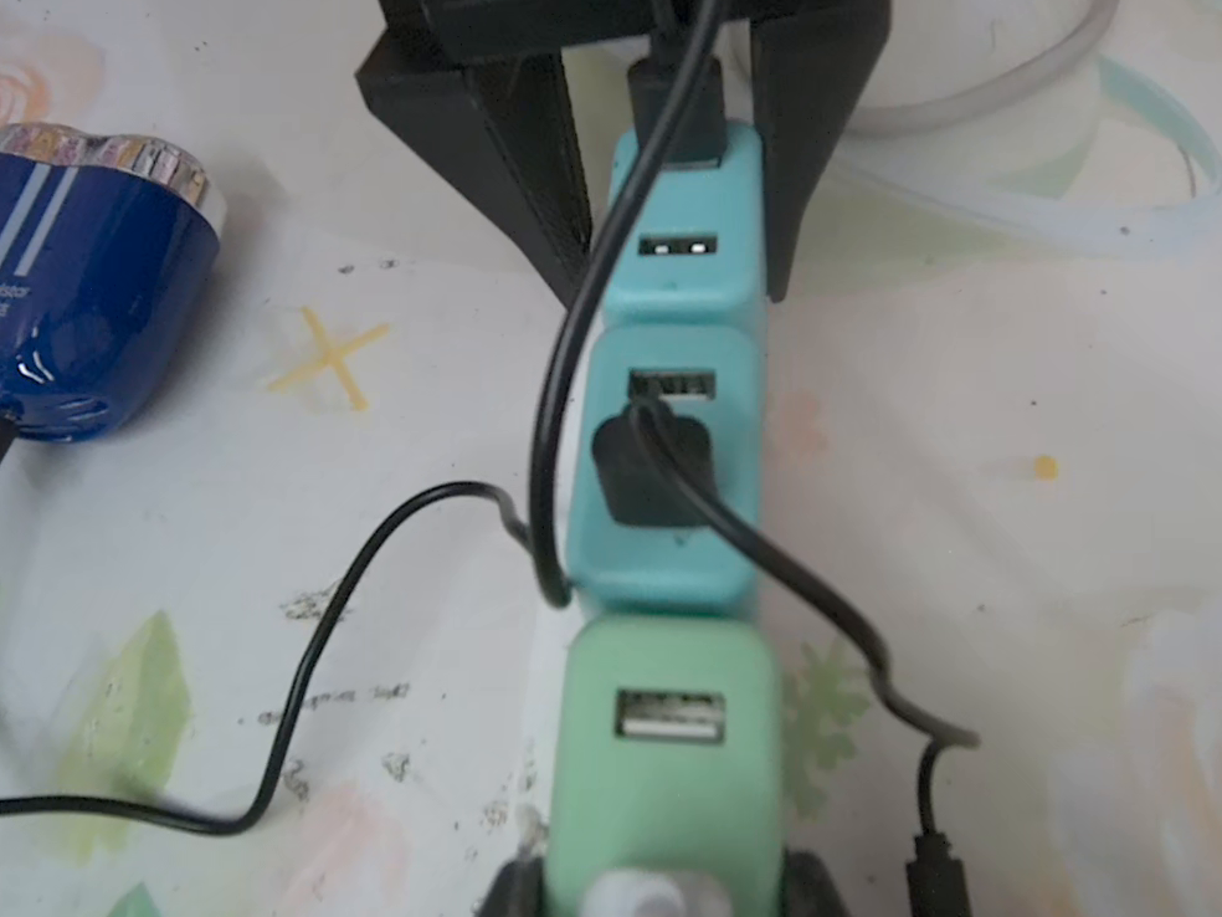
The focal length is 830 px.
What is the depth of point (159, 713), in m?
0.171
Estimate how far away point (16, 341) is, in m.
0.175
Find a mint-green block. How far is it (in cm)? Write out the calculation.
Pixel: (657, 803)
Edge pixels: (550, 824), (782, 834)
Apparent size = sqrt((782 - 550)^2 + (834 - 824)^2) = 232 px
Physical size: about 2.2 cm
Depth = focal length * physical size / apparent size = 830 * 2.2 / 232 = 7.9 cm
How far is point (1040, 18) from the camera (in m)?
0.269
